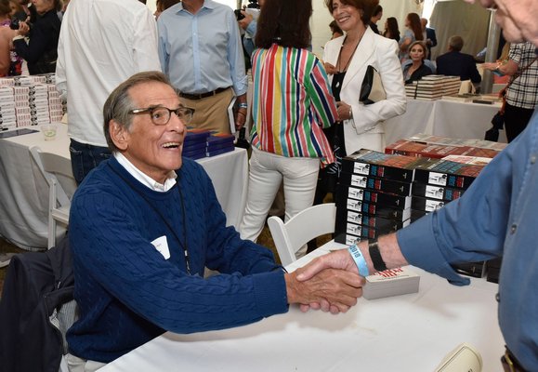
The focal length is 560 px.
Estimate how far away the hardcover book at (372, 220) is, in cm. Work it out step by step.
Edge pixels: (336, 217), (407, 224)
Real span ~ 25.9 cm
Apparent span = sqrt((407 - 336)**2 + (224 - 217)**2) = 71 px
Distance = focal length * real span / apparent span = 560 * 25.9 / 71 = 204.3 cm
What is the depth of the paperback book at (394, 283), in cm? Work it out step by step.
Edge pixels: (363, 287), (420, 278)
Real span ~ 16.9 cm
Apparent span = sqrt((420 - 363)**2 + (287 - 278)**2) = 58 px
Distance = focal length * real span / apparent span = 560 * 16.9 / 58 = 163.2 cm
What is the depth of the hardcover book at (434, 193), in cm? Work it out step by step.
Edge pixels: (412, 187), (460, 195)
Real span ~ 16.6 cm
Apparent span = sqrt((460 - 412)**2 + (195 - 187)**2) = 49 px
Distance = focal length * real span / apparent span = 560 * 16.6 / 49 = 189.7 cm
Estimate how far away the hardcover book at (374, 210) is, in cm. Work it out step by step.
Edge pixels: (346, 205), (410, 215)
Real span ~ 23.4 cm
Apparent span = sqrt((410 - 346)**2 + (215 - 205)**2) = 65 px
Distance = focal length * real span / apparent span = 560 * 23.4 / 65 = 201.6 cm
